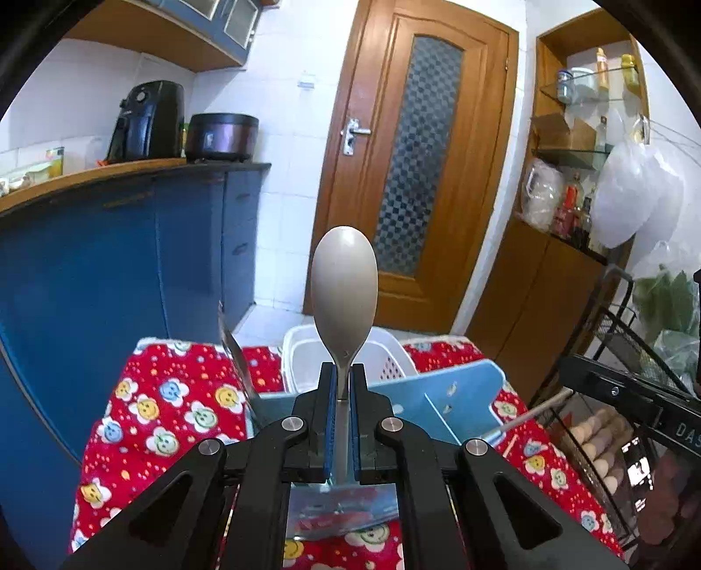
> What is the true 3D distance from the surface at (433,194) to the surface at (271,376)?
Approx. 1176 millimeters
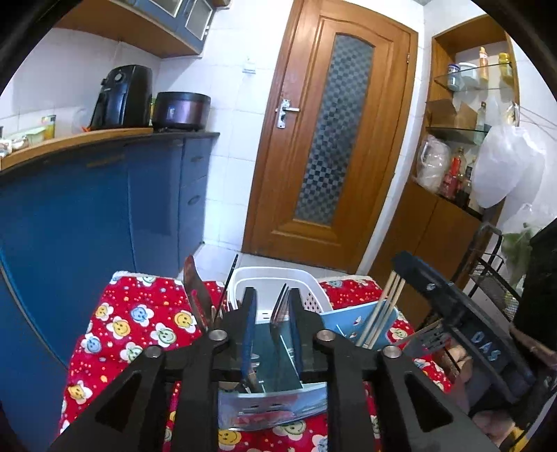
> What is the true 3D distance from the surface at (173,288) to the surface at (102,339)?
Approx. 157 millimeters
